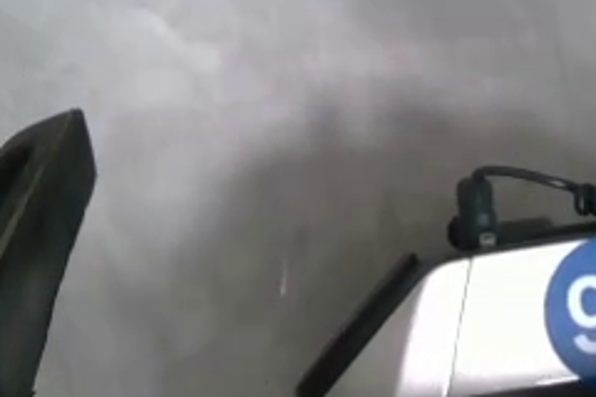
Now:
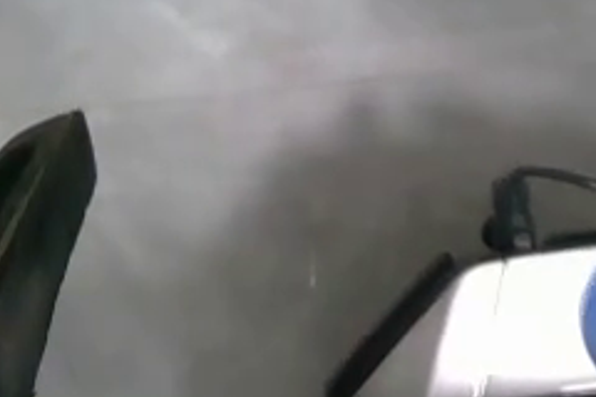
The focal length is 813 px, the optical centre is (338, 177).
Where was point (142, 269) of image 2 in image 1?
[136, 278]
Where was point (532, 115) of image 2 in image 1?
[516, 119]
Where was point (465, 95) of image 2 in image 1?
[451, 101]
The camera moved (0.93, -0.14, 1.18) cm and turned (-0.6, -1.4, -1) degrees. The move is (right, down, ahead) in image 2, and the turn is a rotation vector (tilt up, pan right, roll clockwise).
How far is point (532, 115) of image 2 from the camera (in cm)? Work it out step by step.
Match in image 1: (516, 119)
Lens distortion: small
With the camera's turn undone = (516, 119) rotated by (0.6, 1.4, 1) degrees = (538, 113)
Parallax in x = 538 - 532 = 6 px, too small to triangulate
Depth by eye: about 74.0 cm
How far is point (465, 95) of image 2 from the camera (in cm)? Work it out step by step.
Match in image 1: (451, 101)
Lens distortion: small
With the camera's turn undone = (451, 101) rotated by (0.6, 1.4, 1) degrees = (473, 94)
Parallax in x = 473 - 465 = 8 px, too small to triangulate
Depth by eye: about 73.7 cm
